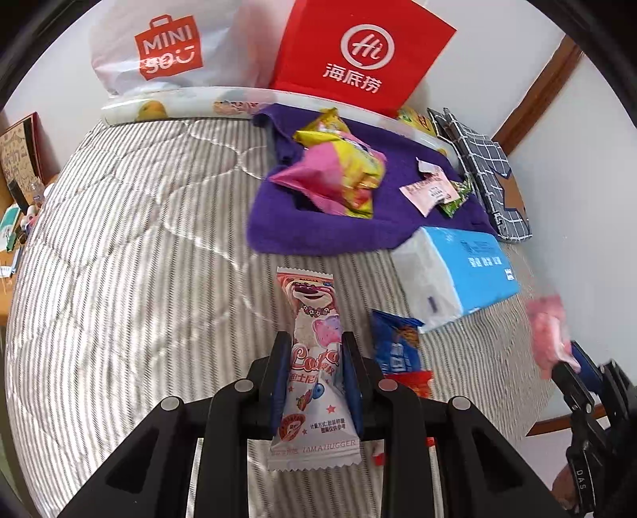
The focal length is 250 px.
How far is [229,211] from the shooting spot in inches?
8.25

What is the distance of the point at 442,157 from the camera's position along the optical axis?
377mm

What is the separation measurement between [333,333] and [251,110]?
0.309 metres

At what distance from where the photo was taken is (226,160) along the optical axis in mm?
239

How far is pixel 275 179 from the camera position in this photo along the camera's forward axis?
0.170m

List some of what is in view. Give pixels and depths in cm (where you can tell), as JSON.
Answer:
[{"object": "striped mattress", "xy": [120, 239], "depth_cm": 16.0}, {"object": "purple cloth", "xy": [358, 227], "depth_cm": 20.2}, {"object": "checked cloth", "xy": [486, 167]}, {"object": "blue tissue pack", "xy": [458, 275], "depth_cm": 18.3}, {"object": "white plastic bag", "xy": [167, 52]}, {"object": "small pink packet", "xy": [430, 191], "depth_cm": 29.7}]

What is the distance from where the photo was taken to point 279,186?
182mm

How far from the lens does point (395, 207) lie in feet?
0.943

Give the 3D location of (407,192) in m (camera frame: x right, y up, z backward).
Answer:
(0.128, 0.118, -0.309)

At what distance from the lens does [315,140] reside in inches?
6.94

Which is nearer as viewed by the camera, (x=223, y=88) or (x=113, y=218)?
(x=113, y=218)

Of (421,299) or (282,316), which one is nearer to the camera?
(282,316)

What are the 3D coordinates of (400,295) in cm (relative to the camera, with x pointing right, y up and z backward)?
(8.4, -1.8, -22.9)

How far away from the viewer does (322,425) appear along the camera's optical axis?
78mm

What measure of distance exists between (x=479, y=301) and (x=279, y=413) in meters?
0.192

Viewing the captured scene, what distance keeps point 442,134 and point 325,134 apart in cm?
43.8

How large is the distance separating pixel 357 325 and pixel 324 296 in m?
0.078
